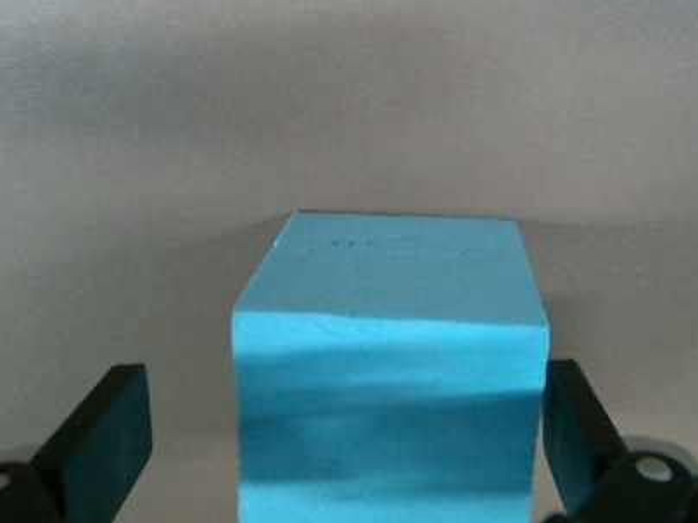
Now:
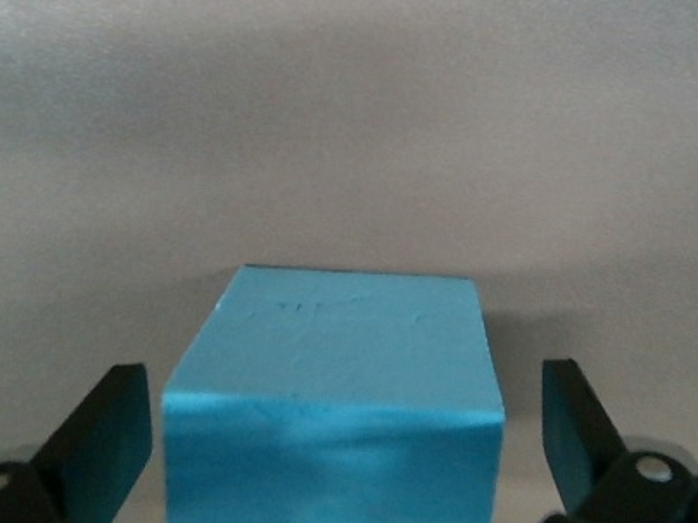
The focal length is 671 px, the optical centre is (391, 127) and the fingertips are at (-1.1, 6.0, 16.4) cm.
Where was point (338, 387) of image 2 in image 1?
[392, 307]
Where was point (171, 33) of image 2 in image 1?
[197, 24]
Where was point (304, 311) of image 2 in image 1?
[356, 247]
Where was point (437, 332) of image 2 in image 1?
[483, 263]
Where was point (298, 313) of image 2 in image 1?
[350, 249]
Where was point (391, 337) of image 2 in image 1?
[439, 267]
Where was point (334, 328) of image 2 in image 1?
[386, 261]
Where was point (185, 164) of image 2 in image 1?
[226, 136]
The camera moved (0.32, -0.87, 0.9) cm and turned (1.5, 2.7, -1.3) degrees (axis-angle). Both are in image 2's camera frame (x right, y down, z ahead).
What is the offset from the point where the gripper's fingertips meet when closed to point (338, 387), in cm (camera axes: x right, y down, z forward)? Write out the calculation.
Same point in image 1: (392, 307)
Lens distortion: small
With the camera's turn undone = (392, 307) rotated by (-1.5, -2.7, 1.3) degrees = (356, 326)
Parallax in y = 326 - 387 = -61 px
Pixels from centre = 326 - 127 = 199 px
Depth = (focal length * move down - pixels from centre * move ahead) / parallax = (671 * (-0.87) - 199 * 0.9) / (-61) = (-583.77 - 179.1) / (-61) = -762.87 / (-61) = 12.5 cm
Right of the camera = (x - centre x) * depth / focal length = (338 - 391) * 12.5 / 671 = -1.0 cm
Down from the camera = (y - centre y) * depth / focal length = (387 - 127) * 12.5 / 671 = 4.8 cm
From the fingertips = (right, down, depth) - fingertips = (-1.0, 4.8, 12.5) - (-1.1, 6.0, 16.4) = (0.1, -1.2, -3.9) cm
Between the fingers? maybe
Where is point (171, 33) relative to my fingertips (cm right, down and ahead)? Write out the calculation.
Same point in image 1: (197, 24)
Lens distortion: small
With the camera's turn undone = (197, 24) rotated by (-1.5, -2.7, 1.3) degrees = (165, 36)
Parallax in x = 165 - 171 = -6 px, too small to triangulate
Depth ≈ 16.1 cm
Right of the camera = (x - centre x) * depth / focal length = (171 - 391) * 16.1 / 671 = -5.3 cm
Down from the camera = (y - centre y) * depth / focal length = (33 - 127) * 16.1 / 671 = -2.3 cm
From the fingertips = (right, down, depth) - fingertips = (-5.3, -2.3, 16.1) - (-1.1, 6.0, 16.4) = (-4.2, -8.3, -0.3) cm
Between the fingers? no
